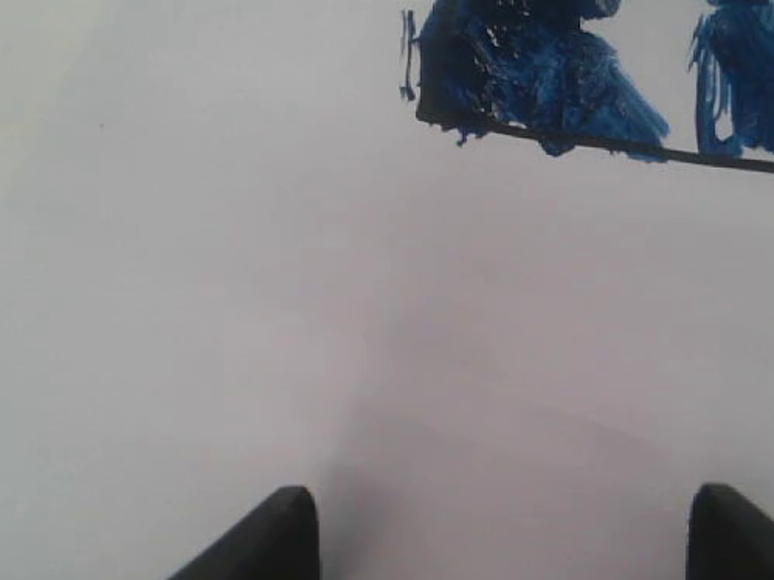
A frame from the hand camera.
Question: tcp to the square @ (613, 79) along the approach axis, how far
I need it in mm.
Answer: The square @ (613, 79): 71 mm.

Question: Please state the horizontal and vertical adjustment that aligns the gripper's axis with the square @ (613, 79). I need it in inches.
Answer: Move 0.9 in right and 2.6 in up.

